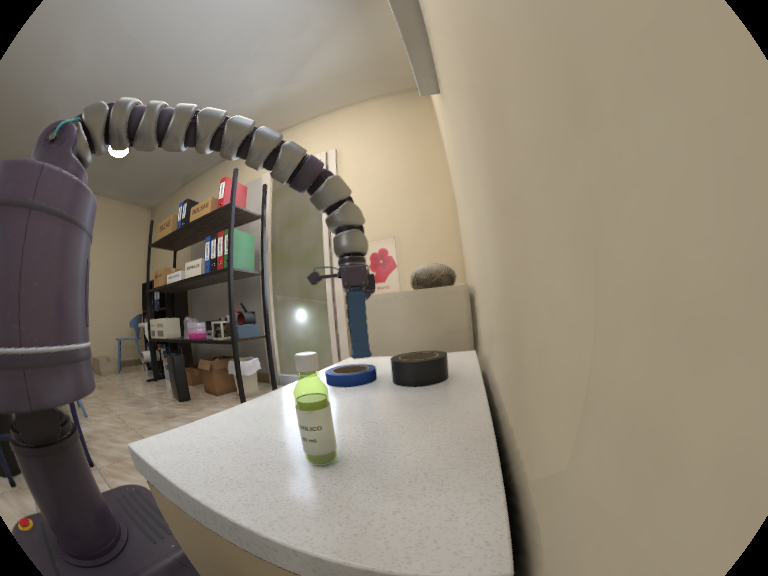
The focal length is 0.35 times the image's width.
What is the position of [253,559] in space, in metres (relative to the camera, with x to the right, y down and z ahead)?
(-0.104, 0.217, 0.117)

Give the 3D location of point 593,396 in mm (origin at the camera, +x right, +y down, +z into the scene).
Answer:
(71, 37, 66)

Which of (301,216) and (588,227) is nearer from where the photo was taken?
(588,227)

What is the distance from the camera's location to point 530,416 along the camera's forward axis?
0.507 ft

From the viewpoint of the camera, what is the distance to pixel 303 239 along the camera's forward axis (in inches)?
88.16

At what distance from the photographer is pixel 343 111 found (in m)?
2.232

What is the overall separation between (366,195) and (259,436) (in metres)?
2.053

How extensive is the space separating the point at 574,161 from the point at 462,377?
1.600ft

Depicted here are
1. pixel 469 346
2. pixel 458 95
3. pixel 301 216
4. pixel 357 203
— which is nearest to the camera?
pixel 458 95

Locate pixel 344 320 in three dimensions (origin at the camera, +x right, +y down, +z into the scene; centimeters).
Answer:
(-30.7, 25.2, 206.3)

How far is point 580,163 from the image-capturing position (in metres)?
0.061

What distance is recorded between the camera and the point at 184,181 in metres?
2.861

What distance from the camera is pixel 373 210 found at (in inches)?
81.81

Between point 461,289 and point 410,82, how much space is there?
2136mm

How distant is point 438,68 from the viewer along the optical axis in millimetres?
445

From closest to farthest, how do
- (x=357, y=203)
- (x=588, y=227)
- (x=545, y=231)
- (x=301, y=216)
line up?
(x=588, y=227) → (x=545, y=231) → (x=357, y=203) → (x=301, y=216)

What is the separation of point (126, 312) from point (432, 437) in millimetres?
4762

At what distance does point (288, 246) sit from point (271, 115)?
4.555 ft

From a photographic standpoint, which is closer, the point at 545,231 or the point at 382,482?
the point at 545,231

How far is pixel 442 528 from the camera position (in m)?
0.122

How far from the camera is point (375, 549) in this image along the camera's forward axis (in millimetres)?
108

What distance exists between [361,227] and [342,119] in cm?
223.9

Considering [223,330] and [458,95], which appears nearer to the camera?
[458,95]
